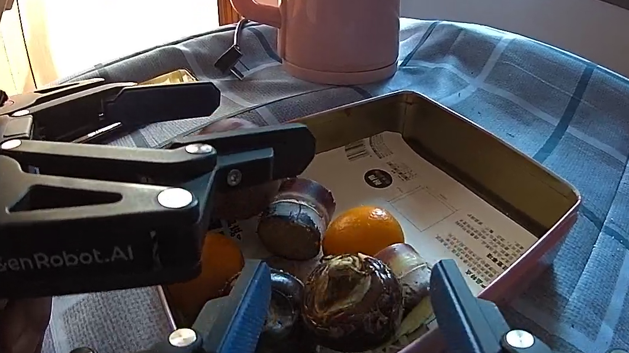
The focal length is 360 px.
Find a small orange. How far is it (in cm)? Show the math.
Position in the image: (362, 229)
Edge pixels: (326, 230), (402, 231)
Size in pixels = √((402 − 326)² + (231 − 230)²) = 76 px
Actual size ≈ 3.6 cm
Depth = focal length × actual size ÷ size in pixels = 360 × 3.6 ÷ 76 = 17.1 cm
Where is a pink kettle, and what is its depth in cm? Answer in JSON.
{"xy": [336, 18], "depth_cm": 34.8}
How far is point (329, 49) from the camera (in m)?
0.363
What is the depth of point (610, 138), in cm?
28.3
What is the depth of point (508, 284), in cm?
13.3
